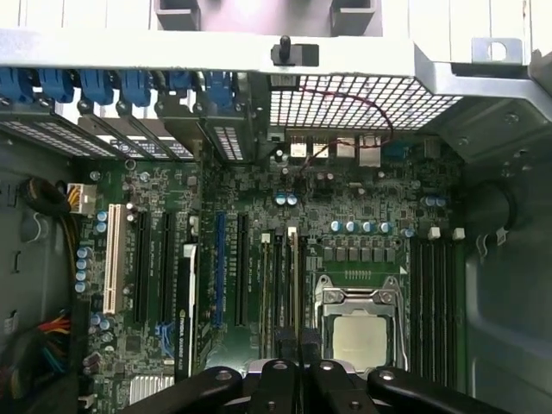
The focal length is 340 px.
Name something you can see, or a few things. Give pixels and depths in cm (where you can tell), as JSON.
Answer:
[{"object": "cables", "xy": [52, 328]}, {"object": "board", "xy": [371, 198], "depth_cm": 28.8}]

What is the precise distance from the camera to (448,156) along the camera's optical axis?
0.963ft

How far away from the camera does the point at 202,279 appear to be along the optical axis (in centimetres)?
21.7

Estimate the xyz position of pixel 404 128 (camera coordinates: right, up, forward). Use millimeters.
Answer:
(96, 62, 252)

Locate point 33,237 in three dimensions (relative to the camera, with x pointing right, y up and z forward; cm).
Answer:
(-16.7, -1.8, 23.3)

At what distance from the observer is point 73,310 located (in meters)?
0.254

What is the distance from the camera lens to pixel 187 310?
8.28 inches

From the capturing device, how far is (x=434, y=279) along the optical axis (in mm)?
283

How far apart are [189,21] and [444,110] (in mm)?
211

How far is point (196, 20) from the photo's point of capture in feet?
0.997

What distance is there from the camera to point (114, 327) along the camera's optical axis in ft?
0.903

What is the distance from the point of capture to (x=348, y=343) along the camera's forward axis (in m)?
0.272

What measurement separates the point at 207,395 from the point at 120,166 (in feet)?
0.789

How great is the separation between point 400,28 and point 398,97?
0.170m

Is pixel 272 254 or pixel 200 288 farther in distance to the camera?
pixel 272 254

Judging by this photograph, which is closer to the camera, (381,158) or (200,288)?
(200,288)

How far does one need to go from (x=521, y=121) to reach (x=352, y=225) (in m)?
0.136
